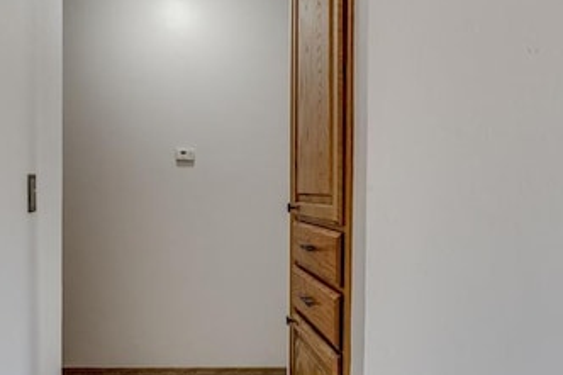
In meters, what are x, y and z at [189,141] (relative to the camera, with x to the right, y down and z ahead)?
(-0.55, -0.27, 3.12)

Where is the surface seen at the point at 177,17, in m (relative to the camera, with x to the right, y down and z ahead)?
(-0.62, -0.99, 3.10)

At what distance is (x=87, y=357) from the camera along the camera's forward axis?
2991 millimetres

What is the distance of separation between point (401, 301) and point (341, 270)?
0.18 meters

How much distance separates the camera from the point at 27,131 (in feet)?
5.13

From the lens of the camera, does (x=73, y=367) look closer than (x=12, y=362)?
No

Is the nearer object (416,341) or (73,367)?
(416,341)

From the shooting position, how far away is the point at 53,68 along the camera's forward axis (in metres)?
1.86

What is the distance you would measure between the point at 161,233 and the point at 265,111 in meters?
0.94

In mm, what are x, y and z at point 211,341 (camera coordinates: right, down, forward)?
(-422, 906, 3144)

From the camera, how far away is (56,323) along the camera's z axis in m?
1.97

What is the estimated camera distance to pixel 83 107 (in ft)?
9.83

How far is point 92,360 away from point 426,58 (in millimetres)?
2542

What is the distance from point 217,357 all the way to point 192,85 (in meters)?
1.60

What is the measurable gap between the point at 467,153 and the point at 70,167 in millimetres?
2318

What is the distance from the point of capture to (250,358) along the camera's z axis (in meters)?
3.18

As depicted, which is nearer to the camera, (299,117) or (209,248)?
(299,117)

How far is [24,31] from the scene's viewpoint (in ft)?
4.99

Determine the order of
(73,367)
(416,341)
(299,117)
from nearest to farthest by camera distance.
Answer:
(416,341), (299,117), (73,367)

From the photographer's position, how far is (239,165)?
10.4 feet

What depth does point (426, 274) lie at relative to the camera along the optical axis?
136 cm

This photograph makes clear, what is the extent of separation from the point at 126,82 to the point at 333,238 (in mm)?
1990

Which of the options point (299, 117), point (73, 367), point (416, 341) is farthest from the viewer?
point (73, 367)
